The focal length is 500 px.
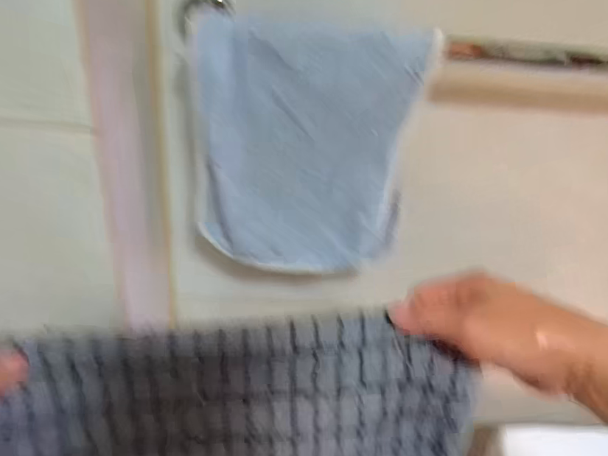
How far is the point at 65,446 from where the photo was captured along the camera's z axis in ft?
0.945

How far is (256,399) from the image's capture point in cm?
30.7

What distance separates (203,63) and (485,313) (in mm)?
264

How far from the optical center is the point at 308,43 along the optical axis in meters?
0.378

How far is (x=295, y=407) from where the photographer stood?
308 millimetres

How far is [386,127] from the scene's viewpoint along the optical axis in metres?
0.417

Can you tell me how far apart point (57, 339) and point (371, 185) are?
0.922ft

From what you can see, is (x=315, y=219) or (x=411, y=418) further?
(x=315, y=219)

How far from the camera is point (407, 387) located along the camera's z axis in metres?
0.309

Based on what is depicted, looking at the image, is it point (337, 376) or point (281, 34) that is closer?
point (337, 376)

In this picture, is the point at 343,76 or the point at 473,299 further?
the point at 343,76

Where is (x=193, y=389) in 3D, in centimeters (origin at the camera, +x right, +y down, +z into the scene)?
(-6.8, 10.0, 30.4)

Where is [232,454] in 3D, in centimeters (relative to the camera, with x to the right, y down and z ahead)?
(-4.6, 14.5, 31.6)

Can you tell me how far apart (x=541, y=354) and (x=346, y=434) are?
12.9cm

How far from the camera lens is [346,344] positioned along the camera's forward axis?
30.9 cm

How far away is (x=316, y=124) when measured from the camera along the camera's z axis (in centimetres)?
42.1

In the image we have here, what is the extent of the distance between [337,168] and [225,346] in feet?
0.690

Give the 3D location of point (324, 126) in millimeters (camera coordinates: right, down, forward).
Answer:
(17, -85, 422)

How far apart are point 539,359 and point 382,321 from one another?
90 millimetres

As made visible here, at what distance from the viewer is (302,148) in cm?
43.9

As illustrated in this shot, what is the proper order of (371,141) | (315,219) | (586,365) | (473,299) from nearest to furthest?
1. (586,365)
2. (473,299)
3. (371,141)
4. (315,219)

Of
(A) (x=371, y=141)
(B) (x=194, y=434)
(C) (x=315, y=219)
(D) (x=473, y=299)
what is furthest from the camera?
(C) (x=315, y=219)

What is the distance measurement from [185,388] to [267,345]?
0.058 m
